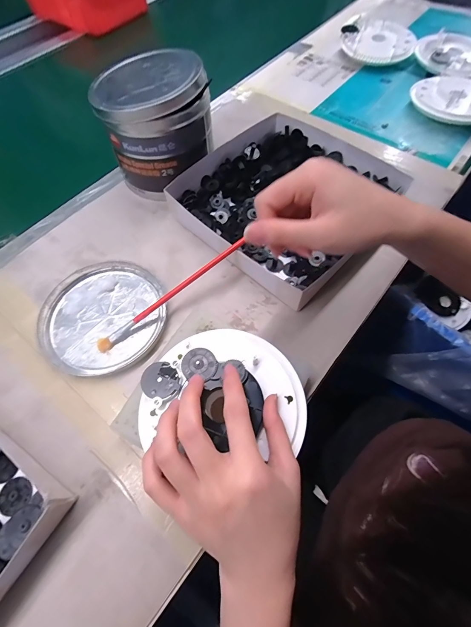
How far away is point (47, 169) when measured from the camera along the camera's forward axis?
0.668 metres

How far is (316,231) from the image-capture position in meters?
0.193

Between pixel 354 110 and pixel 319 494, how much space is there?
547 mm

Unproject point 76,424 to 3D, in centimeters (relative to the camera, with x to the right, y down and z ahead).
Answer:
(-14.1, 9.9, 26.7)

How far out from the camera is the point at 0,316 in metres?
0.318

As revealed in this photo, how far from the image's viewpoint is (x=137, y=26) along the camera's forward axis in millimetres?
695

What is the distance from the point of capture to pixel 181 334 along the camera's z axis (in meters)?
0.274

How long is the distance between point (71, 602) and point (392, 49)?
803 millimetres

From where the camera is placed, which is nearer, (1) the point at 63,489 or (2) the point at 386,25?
(1) the point at 63,489

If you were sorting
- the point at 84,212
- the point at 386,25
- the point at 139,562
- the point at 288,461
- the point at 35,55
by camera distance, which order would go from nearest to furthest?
1. the point at 288,461
2. the point at 139,562
3. the point at 84,212
4. the point at 386,25
5. the point at 35,55

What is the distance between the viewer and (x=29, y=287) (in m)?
0.332

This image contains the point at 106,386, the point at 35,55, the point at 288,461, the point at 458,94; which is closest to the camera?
the point at 288,461

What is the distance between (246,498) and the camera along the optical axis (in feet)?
0.541

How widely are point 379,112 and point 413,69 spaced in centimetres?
13.8

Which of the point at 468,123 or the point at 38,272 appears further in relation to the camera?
the point at 468,123

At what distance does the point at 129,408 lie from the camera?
24.8 cm

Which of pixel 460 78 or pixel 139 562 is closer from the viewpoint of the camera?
pixel 139 562

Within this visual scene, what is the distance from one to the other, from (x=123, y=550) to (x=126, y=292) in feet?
0.751

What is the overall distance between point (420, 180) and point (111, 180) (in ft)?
1.334

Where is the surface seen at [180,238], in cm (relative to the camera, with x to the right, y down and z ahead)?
(-6.5, -9.0, 35.9)

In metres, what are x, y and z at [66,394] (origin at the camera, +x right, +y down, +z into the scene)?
(-0.158, 0.075, 0.281)

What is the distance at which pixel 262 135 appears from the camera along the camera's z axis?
0.411m

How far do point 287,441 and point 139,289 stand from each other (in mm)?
220
